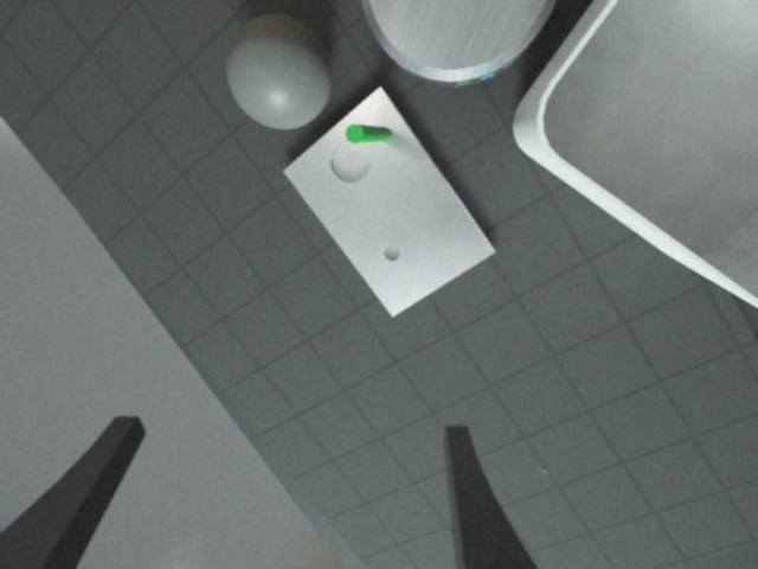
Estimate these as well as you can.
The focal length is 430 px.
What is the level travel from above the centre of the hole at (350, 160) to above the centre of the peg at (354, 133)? Around 2.3 centimeters
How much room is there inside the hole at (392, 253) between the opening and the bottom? Around 0.3 centimeters
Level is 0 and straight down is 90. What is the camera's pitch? Around 68°
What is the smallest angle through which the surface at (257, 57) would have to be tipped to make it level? Around 8°
